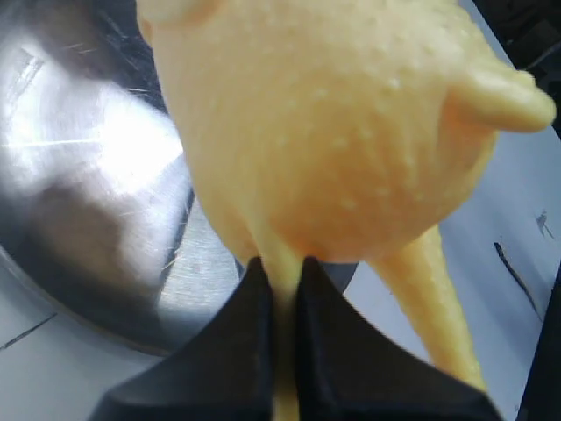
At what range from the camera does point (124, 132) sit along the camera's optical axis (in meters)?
0.239

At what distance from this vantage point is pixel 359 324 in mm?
81

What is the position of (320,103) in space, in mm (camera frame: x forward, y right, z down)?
(94, 9, -19)

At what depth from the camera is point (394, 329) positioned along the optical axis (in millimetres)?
309

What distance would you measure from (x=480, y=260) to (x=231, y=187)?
36.7 centimetres

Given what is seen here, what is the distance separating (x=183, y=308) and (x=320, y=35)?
16.7cm

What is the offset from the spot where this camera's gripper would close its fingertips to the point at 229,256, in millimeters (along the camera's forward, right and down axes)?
(129, -30, 6)

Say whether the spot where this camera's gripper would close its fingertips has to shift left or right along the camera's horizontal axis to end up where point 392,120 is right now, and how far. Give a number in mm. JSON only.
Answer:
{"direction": "right", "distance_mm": 22}

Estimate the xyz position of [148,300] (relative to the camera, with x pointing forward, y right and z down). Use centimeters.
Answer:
(21.2, -6.4, 5.4)

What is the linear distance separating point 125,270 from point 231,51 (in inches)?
5.65

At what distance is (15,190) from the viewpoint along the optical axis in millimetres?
194

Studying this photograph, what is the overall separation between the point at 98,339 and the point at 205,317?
0.170 feet

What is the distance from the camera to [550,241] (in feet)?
1.686

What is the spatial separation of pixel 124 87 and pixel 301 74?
0.182 metres

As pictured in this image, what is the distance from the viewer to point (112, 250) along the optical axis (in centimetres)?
21.2

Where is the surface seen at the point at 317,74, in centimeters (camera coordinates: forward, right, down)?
(9.4, 0.8, -2.5)

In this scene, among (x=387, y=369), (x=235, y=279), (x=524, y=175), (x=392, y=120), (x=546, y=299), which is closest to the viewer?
(x=387, y=369)

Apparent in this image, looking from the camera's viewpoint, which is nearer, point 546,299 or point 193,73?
point 193,73

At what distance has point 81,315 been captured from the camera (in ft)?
0.603

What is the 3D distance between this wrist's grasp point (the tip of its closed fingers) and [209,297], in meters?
0.121

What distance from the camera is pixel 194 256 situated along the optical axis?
9.31 inches

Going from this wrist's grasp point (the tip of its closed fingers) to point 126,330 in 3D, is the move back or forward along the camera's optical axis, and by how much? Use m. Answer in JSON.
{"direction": "forward", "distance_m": 0.074}

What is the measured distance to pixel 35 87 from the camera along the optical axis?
0.217 metres

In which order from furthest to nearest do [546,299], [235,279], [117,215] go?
1. [546,299]
2. [235,279]
3. [117,215]

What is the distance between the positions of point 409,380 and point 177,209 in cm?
19.6

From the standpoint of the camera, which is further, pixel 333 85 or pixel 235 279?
pixel 235 279

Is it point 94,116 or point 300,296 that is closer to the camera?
point 300,296
